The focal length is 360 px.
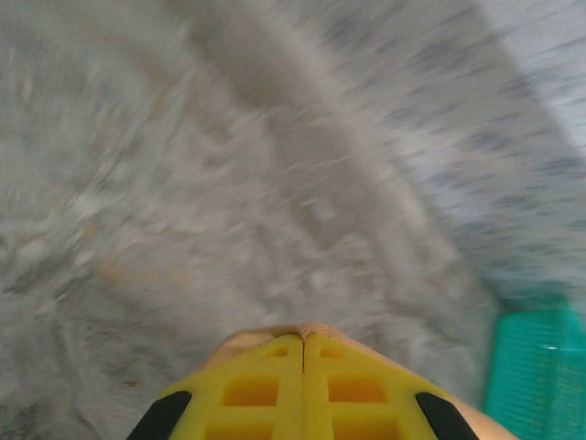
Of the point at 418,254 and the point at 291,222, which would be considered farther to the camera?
the point at 418,254

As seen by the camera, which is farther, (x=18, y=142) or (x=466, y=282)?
(x=466, y=282)

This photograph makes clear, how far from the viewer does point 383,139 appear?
0.424 metres

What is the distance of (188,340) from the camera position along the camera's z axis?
0.255m

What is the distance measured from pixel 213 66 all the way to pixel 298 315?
22.1cm

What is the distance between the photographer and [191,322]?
258 mm

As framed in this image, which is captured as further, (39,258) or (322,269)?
(322,269)

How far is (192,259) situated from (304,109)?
17.5 cm

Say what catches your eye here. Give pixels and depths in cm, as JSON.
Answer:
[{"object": "basket", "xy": [541, 376], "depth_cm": 54.6}]

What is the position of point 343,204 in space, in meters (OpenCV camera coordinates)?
(0.048, -0.016, 0.373)

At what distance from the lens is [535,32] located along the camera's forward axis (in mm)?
272

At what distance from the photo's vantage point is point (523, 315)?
620 mm

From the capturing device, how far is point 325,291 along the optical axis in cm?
35.2

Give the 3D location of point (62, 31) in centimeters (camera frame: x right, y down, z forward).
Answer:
(-13.7, -11.1, 20.8)

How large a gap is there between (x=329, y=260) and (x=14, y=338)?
0.248m

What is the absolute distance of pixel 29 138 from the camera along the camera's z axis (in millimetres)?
196

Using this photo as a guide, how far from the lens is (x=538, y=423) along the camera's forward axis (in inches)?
20.39
